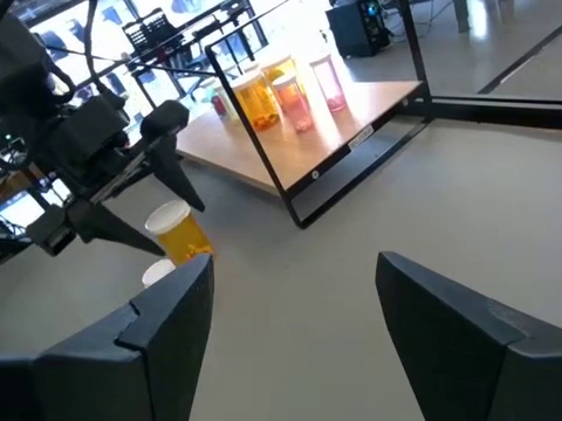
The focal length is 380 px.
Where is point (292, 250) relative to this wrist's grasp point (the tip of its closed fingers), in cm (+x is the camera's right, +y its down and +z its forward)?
(0.2, 1.7, 23.0)

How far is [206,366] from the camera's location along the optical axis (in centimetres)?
27.1

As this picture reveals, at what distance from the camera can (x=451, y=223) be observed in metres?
0.286

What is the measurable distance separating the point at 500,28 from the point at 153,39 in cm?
297.9

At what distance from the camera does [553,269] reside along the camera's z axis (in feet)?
0.726

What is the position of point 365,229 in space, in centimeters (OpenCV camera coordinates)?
(7.0, 1.6, 32.2)

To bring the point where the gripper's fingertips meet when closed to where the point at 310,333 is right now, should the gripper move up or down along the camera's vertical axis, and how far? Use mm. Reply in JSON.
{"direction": "down", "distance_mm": 64}

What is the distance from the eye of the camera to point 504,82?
2.188 m

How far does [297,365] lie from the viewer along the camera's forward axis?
0.241 m

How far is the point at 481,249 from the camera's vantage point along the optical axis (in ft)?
0.835

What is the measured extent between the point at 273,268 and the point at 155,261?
16.2 cm

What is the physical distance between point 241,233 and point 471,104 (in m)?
0.264

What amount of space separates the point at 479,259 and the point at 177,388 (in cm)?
22.9

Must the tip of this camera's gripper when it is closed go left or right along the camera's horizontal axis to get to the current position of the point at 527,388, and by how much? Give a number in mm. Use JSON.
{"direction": "right", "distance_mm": 29}

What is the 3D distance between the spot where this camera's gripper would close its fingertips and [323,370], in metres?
0.144

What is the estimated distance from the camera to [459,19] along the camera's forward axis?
3.191 meters

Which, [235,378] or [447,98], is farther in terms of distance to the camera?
[447,98]

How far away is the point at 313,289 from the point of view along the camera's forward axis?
29.1 centimetres

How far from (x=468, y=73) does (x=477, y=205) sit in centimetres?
257.6

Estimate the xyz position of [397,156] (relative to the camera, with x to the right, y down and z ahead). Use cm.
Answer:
(11.8, -5.5, 39.5)

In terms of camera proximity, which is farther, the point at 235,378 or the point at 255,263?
the point at 255,263

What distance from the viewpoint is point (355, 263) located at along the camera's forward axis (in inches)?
11.57

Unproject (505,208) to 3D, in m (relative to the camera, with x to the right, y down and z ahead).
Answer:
(0.159, -0.001, 0.276)

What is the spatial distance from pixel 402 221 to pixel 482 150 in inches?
4.24

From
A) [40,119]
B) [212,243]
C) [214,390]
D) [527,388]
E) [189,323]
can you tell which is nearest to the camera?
[527,388]

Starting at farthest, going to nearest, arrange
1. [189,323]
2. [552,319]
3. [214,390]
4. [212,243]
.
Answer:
1. [212,243]
2. [214,390]
3. [552,319]
4. [189,323]

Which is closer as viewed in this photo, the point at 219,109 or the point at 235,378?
the point at 235,378
